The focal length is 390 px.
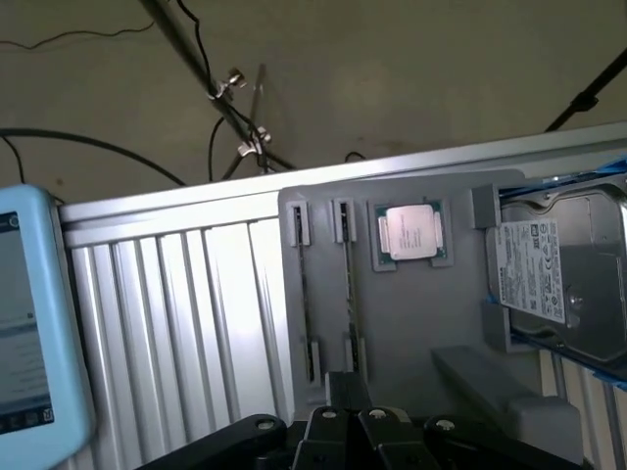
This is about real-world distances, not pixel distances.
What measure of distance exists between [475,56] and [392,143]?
0.38 meters

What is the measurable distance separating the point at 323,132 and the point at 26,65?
915mm

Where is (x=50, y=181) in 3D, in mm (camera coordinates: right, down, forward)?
(-791, -175, 1151)

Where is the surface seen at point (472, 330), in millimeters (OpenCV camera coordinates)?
(133, 76, 319)

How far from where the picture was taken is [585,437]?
32.6cm

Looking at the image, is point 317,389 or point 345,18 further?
point 345,18

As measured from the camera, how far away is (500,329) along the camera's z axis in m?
0.29

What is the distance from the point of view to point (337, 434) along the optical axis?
0.316 feet

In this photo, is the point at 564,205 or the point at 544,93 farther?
the point at 544,93

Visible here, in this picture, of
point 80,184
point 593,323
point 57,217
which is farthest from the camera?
point 80,184

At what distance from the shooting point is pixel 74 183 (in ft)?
3.77

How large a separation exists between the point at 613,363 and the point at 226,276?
263 millimetres

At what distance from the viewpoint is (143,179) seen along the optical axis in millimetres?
1152

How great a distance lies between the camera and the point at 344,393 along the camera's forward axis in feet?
0.42

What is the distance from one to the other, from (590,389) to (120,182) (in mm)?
1196

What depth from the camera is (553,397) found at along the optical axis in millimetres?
195

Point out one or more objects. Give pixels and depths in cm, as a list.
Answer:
- processor (410, 233): 30.6 cm
- grey tray (410, 324): 31.9 cm
- ram (350, 294): 31.4 cm
- hard drive (554, 280): 22.9 cm
- slatted metal worktop (185, 314): 32.5 cm

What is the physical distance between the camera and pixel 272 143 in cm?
114.3
